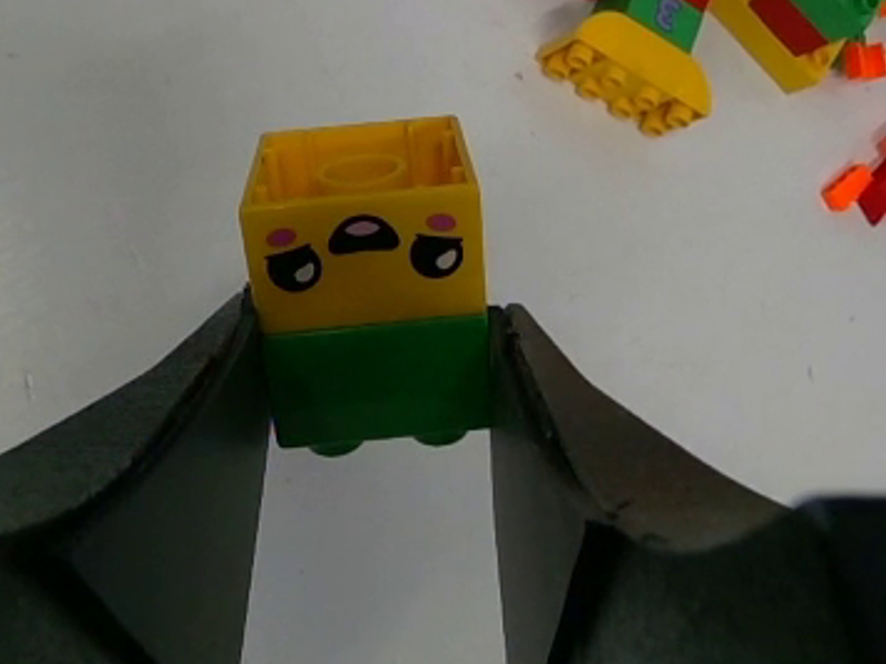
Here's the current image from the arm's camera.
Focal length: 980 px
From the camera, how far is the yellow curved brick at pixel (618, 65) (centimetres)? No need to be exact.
I'd estimate 36 centimetres.
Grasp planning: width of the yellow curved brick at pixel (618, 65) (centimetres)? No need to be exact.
I'd estimate 4 centimetres.
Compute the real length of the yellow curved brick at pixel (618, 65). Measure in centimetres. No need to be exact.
Somewhere around 6 centimetres.
